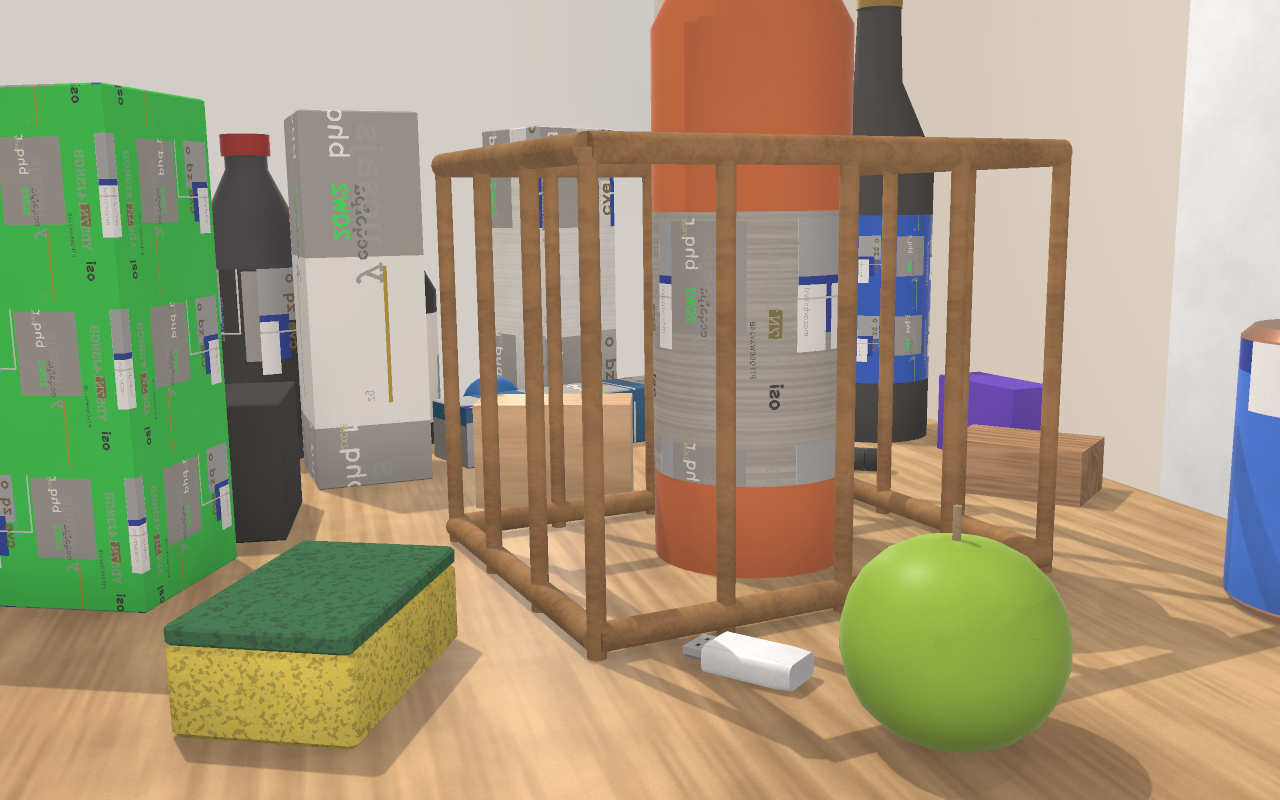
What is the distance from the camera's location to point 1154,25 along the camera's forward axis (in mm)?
4099

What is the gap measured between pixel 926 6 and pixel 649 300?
15.440 ft

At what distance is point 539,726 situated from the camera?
1.173 ft

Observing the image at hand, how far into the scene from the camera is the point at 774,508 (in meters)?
0.492

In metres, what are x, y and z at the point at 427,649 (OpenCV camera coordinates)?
(-0.073, 0.086, 0.398)

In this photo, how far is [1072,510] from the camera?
1.968ft

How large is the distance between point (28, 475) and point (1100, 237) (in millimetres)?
4405

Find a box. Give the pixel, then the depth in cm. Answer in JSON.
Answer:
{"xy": [359, 295], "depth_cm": 65.5}

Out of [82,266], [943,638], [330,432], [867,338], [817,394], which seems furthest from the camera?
[867,338]

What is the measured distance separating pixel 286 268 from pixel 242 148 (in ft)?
0.255

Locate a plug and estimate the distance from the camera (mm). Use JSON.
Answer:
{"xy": [752, 660], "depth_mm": 384}

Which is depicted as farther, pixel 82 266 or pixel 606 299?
pixel 606 299

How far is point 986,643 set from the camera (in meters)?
0.309

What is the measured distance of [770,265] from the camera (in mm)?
475

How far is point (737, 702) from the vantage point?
37.3cm

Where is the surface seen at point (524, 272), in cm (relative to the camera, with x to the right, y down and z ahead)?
(-4.3, -4.8, 43.7)

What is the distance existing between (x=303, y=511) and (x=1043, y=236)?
14.276ft

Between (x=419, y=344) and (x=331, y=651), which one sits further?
(x=419, y=344)

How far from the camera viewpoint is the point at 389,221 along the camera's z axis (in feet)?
2.149
